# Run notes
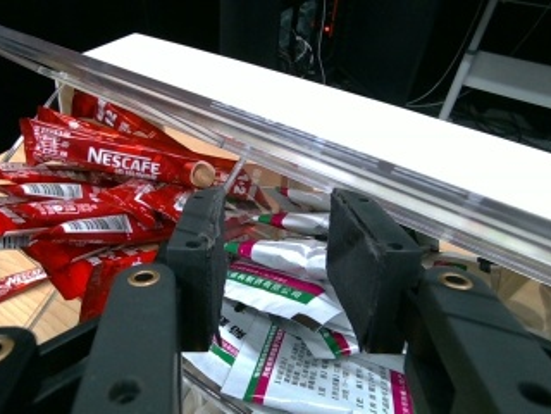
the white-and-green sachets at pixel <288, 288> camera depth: 6 in.
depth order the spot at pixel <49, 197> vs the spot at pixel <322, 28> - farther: The spot at pixel <322, 28>.
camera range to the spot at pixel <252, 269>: 7 in.
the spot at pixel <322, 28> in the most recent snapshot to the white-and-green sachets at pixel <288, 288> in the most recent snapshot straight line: 73 in.
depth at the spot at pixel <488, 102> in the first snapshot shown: 77 in.
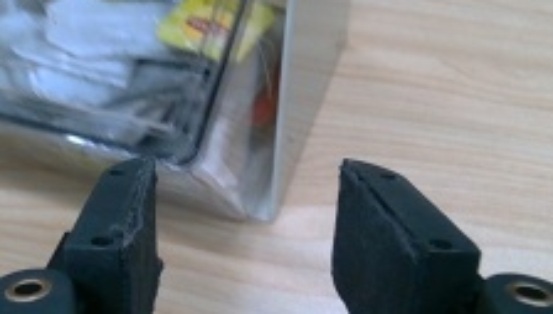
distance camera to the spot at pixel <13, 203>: 8 in.
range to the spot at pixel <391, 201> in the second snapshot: 3 in.
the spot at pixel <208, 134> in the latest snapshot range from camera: 5 in.
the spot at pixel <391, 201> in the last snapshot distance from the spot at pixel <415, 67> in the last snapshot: 8 in.
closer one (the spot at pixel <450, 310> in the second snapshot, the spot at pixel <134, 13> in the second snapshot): The spot at pixel <450, 310> in the second snapshot.
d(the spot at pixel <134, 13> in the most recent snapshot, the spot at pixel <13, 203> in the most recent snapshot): 4 in.
